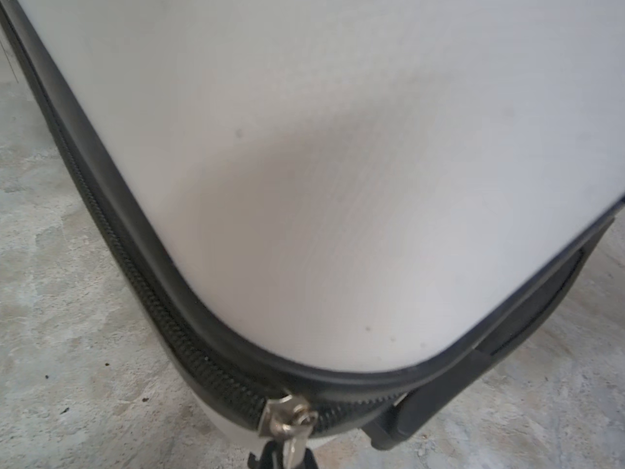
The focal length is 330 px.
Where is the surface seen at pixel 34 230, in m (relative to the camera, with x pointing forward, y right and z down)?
(0.222, -0.205, -0.003)

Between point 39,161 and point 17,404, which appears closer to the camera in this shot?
point 17,404

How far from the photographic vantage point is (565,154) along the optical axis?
0.178ft

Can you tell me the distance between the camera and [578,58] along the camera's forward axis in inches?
1.98

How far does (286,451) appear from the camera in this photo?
7.2cm

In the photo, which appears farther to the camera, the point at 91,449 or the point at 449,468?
the point at 449,468

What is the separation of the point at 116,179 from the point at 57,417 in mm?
146

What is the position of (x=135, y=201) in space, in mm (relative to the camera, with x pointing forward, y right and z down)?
(74, -42, -7)

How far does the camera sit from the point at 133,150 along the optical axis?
0.07 meters

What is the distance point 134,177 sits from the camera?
73 mm

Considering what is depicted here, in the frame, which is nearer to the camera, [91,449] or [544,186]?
[544,186]

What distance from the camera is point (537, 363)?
22.9 cm

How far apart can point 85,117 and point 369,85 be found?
0.08m

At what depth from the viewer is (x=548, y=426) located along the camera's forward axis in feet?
0.65

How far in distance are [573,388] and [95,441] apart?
28.6 centimetres

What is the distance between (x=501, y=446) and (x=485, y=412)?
17 mm

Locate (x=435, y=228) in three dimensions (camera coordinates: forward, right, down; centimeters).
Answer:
(5.3, 1.9, 0.0)

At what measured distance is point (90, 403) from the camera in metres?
0.15

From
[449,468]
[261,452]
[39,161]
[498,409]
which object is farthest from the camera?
[39,161]

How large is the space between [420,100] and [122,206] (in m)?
0.07

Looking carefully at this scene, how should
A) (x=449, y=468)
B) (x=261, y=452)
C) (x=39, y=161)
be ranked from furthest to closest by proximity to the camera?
1. (x=39, y=161)
2. (x=449, y=468)
3. (x=261, y=452)

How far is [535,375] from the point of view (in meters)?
0.22

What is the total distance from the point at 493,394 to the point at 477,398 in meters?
0.01
